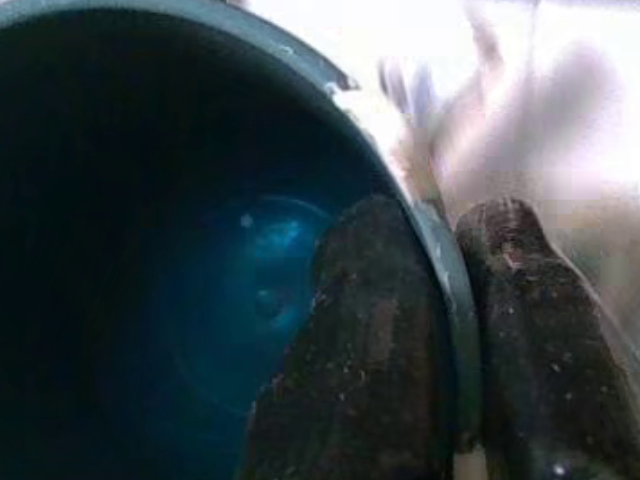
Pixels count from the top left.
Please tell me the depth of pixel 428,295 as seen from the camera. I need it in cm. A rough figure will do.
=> 7 centimetres
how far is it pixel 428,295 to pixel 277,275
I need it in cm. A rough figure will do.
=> 9 centimetres
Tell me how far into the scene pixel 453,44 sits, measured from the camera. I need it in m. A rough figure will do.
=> 0.36 metres
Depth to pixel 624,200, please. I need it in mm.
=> 409 millimetres
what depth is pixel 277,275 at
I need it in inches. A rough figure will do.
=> 6 inches
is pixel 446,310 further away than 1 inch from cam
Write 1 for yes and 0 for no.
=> 1
